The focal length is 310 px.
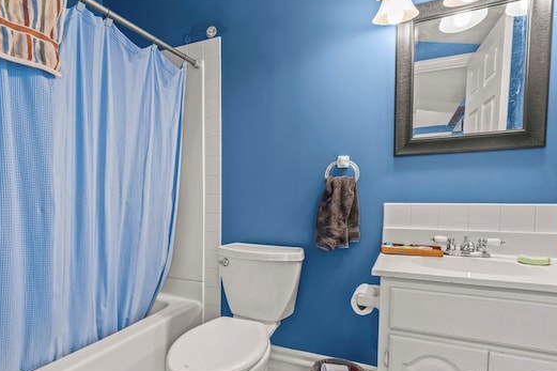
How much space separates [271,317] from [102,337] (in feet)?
2.45

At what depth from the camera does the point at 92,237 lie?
119 cm

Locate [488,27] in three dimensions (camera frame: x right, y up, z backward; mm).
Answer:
(852, 648, -1324)

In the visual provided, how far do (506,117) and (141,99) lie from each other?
158cm

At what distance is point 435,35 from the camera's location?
1381 mm

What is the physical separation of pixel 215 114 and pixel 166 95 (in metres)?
0.29

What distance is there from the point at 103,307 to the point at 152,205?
50 cm

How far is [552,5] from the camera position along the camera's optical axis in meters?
1.23

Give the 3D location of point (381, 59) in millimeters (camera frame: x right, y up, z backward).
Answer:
(464, 577, -1445)

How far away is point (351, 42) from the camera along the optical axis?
1.49 m

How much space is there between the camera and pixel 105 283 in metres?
1.27

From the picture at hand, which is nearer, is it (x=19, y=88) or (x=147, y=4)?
(x=19, y=88)

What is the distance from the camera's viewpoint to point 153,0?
190cm

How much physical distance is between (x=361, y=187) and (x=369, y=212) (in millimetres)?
119

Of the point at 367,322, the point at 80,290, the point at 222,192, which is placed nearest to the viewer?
the point at 80,290

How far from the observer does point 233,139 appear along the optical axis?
1.72 m

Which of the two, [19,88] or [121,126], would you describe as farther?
[121,126]

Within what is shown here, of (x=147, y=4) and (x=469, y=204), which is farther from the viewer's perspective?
(x=147, y=4)

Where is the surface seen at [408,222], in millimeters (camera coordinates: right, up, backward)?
(570, -166, -1402)

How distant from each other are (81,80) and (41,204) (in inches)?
19.6

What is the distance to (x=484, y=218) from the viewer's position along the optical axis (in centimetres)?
132

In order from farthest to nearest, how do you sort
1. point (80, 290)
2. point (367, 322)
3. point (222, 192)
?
1. point (222, 192)
2. point (367, 322)
3. point (80, 290)

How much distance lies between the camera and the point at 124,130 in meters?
1.35
